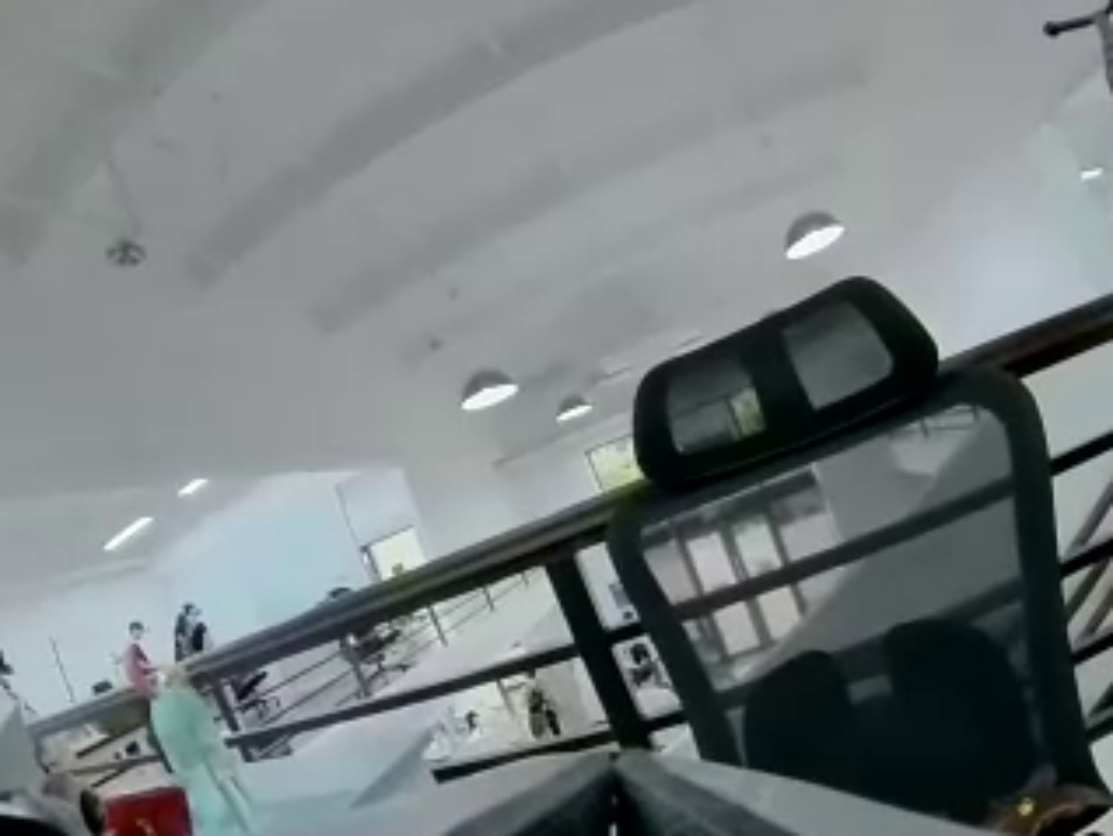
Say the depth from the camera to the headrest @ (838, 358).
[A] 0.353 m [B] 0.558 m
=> B
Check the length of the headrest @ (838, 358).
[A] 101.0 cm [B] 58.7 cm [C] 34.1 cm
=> C
